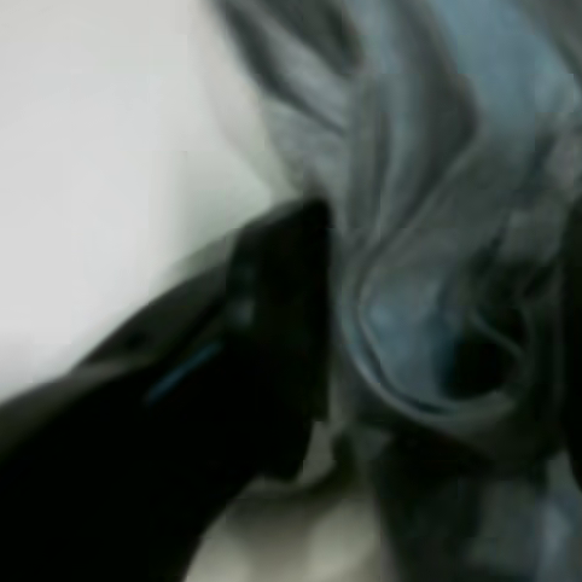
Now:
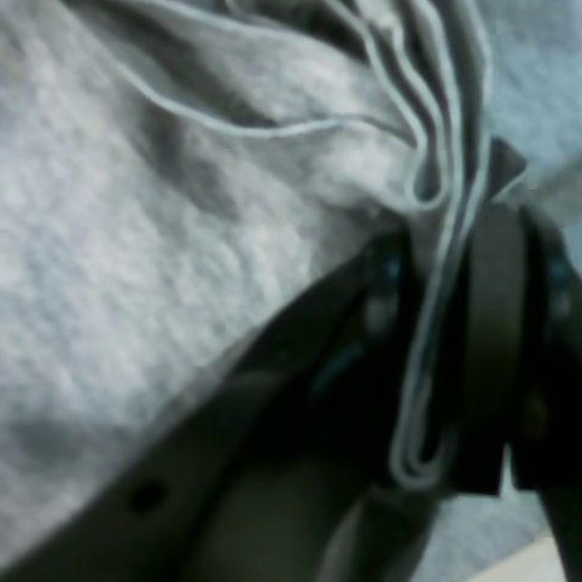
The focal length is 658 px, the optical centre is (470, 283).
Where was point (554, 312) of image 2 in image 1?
on the gripper
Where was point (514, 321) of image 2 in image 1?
on the gripper
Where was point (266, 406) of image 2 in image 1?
on the gripper
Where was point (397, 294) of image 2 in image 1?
on the gripper
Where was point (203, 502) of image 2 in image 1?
on the gripper
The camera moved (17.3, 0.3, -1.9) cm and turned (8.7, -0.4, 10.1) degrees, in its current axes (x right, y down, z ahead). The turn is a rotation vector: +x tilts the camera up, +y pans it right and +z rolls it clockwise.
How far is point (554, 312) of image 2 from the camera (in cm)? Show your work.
In image 1: it moves with the camera, so can't triangulate
Depth ≈ 9.3 cm
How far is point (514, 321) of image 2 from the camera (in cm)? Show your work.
In image 1: it moves with the camera, so can't triangulate
Depth ≈ 9.5 cm
